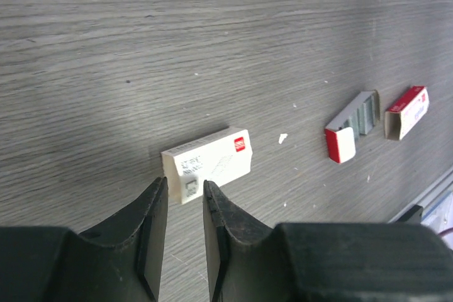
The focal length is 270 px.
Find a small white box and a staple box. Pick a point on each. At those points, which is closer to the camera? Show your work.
Small white box: at (211, 158), depth ~ 15.9 cm
Staple box: at (408, 110), depth ~ 30.6 cm
Depths: 15.9 < 30.6
Closer to the camera: small white box
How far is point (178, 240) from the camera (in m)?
0.180
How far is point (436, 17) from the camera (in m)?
0.331
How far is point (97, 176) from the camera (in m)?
0.140
